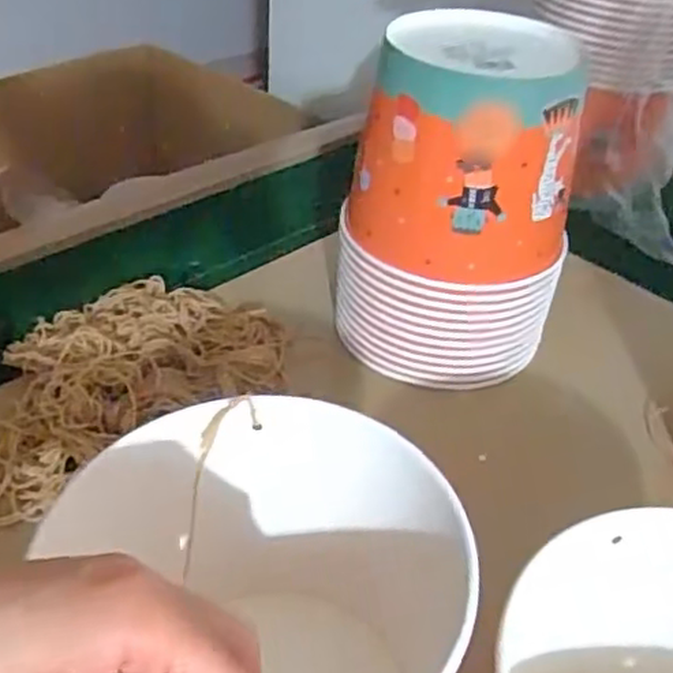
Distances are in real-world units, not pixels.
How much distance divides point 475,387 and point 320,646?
226 millimetres

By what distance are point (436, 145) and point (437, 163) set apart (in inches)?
0.42

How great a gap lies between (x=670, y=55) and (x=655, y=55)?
0.01 meters

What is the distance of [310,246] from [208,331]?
15.9 centimetres

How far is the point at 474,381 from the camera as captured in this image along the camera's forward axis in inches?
21.80

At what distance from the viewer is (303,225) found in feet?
2.41

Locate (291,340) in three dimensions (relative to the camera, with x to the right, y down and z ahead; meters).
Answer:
(-0.034, 0.003, 0.587)

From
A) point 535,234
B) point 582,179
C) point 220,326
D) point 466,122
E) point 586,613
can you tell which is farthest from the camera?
point 582,179

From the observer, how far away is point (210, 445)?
1.141 feet

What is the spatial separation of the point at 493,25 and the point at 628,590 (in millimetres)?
369

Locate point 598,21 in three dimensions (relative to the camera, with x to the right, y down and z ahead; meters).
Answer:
(0.219, -0.263, 0.654)

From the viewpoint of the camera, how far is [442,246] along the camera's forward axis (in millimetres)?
488

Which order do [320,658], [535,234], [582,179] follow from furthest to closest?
[582,179]
[535,234]
[320,658]

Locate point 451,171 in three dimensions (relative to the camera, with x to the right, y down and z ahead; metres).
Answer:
(0.069, -0.099, 0.468)

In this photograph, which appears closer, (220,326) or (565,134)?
(565,134)

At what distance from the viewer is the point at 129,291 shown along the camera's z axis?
1.907 ft

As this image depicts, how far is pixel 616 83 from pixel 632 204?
0.388 ft

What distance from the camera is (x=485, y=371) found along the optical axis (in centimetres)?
55.2

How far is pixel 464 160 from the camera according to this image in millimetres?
463

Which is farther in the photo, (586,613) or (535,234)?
(535,234)

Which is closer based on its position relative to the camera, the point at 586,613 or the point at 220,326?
the point at 586,613

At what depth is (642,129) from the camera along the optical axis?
0.71 m

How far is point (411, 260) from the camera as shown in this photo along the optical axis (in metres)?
0.50
